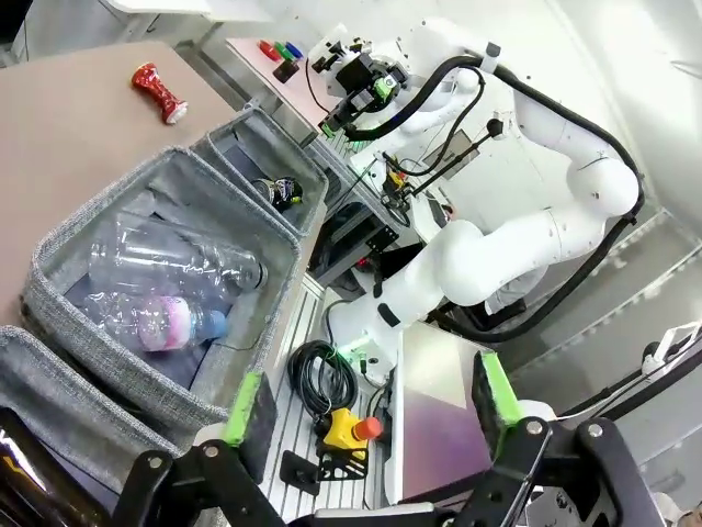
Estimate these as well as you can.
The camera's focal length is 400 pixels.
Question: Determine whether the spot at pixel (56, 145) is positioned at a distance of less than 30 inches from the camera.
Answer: Yes.

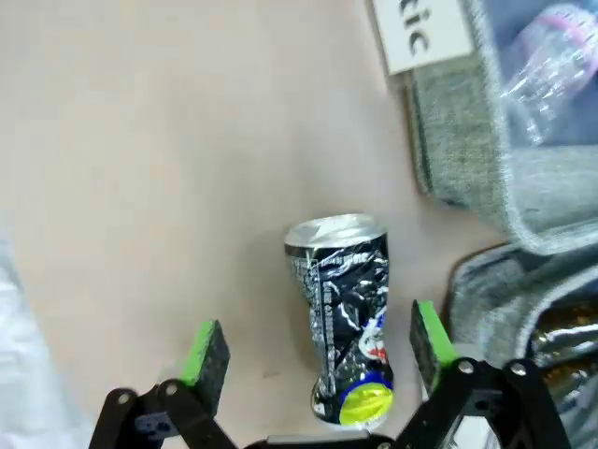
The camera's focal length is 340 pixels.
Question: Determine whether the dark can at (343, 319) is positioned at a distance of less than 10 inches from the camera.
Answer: Yes.

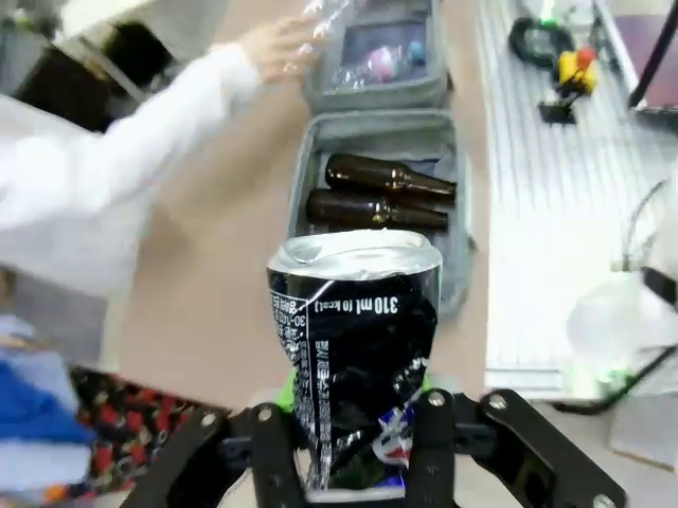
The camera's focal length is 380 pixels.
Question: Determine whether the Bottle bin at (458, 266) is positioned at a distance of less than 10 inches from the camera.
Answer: No.

